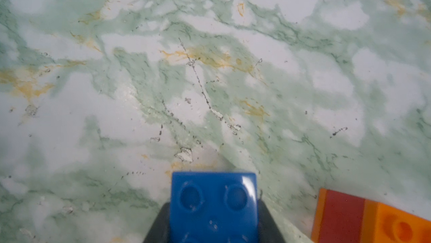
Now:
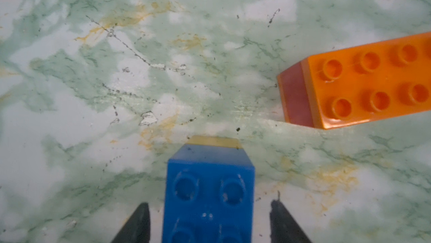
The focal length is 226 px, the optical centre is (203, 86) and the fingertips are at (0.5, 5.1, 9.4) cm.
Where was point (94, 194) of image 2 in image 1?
[102, 195]
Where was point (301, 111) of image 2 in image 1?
[333, 240]
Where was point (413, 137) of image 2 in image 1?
out of view
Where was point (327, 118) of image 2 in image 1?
out of view
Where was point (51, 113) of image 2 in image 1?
[108, 98]
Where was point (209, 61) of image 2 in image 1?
[263, 137]
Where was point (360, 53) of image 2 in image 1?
out of view
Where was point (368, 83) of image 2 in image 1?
out of view
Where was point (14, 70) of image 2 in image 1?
[100, 47]
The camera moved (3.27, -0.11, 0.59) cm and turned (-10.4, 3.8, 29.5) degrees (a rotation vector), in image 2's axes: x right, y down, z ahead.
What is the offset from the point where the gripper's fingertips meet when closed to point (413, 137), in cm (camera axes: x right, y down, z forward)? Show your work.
In image 1: out of view, so can't triangulate
Estimated depth ≈ 15.4 cm
Right of the camera ≈ 14.4 cm
Down from the camera ≈ 3.2 cm
Offset = (right, down, depth) - fingertips = (14.4, 3.2, 15.4) - (0.5, 5.1, 9.4) = (13.9, -1.9, 6.0) cm
Between the fingers? no
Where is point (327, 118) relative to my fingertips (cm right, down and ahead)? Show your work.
In image 1: out of view, so can't triangulate
Estimated depth ≈ 10.3 cm
Right of the camera ≈ 5.6 cm
Down from the camera ≈ 1.3 cm
Offset = (right, down, depth) - fingertips = (5.6, 1.3, 10.3) - (0.5, 5.1, 9.4) = (5.1, -3.8, 0.9) cm
Between the fingers? no
